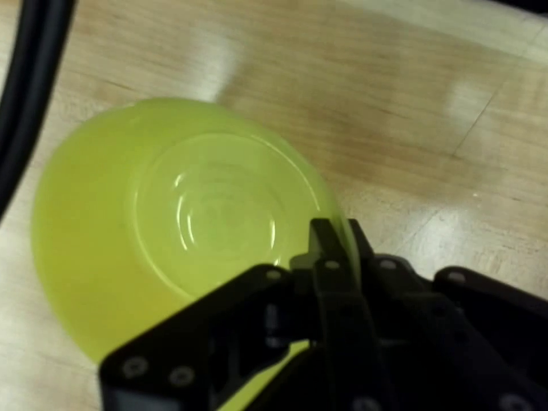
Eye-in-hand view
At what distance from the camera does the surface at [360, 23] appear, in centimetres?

20.0

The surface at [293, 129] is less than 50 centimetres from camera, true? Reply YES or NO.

YES

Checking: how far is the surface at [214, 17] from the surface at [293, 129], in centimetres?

6.6

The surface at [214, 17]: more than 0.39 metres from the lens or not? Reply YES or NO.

NO

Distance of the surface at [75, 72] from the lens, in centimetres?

21.3

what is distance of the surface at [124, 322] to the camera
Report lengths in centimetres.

19.7

